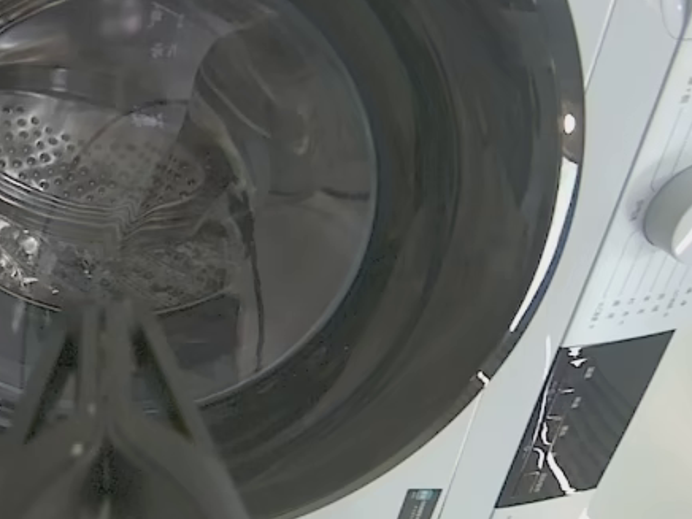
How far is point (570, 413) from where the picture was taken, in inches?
About 25.6 inches
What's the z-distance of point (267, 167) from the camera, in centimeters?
About 47.9 centimeters
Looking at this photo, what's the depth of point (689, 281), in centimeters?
About 61.4 centimeters
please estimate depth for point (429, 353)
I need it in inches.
About 20.0 inches
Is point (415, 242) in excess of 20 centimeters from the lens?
Yep
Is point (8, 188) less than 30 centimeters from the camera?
Nope
